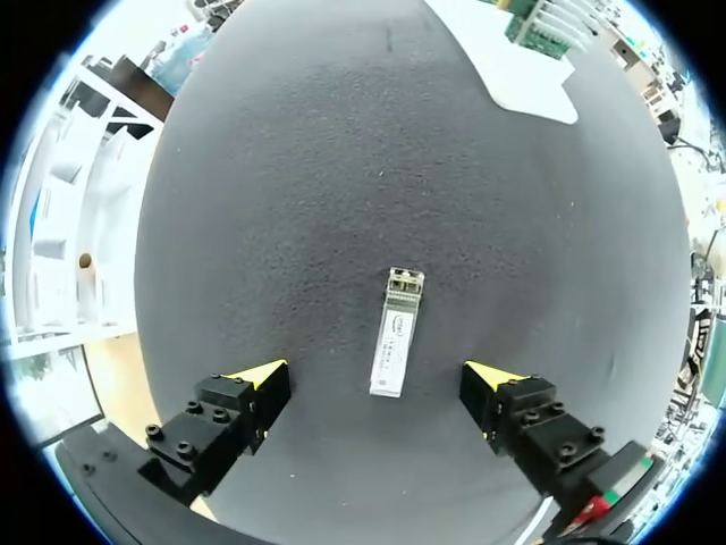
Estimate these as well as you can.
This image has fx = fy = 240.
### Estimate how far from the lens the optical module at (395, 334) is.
Approx. 98 mm

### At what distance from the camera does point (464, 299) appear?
Approx. 105 mm

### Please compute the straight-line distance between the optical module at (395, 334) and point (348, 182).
Approx. 73 mm

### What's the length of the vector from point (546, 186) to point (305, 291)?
Approx. 144 mm

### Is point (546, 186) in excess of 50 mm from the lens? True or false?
True

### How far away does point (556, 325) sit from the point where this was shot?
Approx. 104 mm

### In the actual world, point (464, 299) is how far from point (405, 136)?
Approx. 86 mm

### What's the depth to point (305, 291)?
Approx. 107 mm

